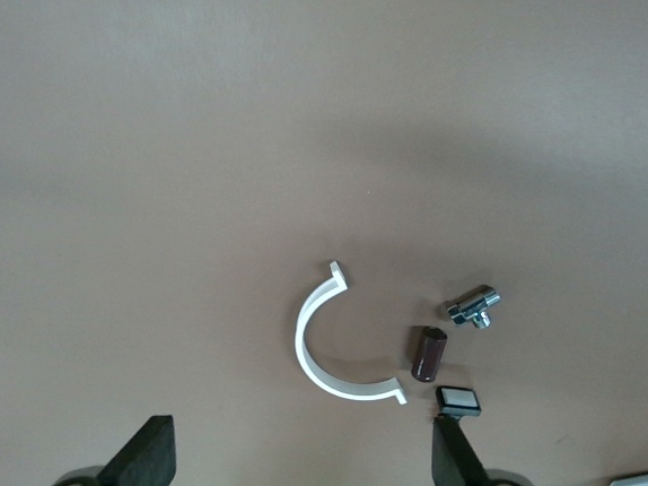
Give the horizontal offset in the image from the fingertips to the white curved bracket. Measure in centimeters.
1.5 centimetres right
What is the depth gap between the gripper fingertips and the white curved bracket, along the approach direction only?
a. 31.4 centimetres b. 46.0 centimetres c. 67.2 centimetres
a
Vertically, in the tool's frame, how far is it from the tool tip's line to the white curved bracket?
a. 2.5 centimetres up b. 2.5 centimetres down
a
